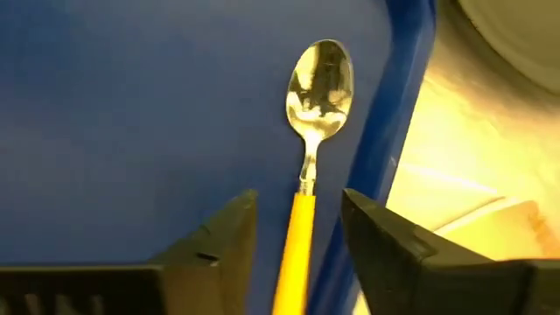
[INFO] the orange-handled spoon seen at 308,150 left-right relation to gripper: Right
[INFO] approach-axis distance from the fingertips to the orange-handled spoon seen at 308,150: 9.5 centimeters
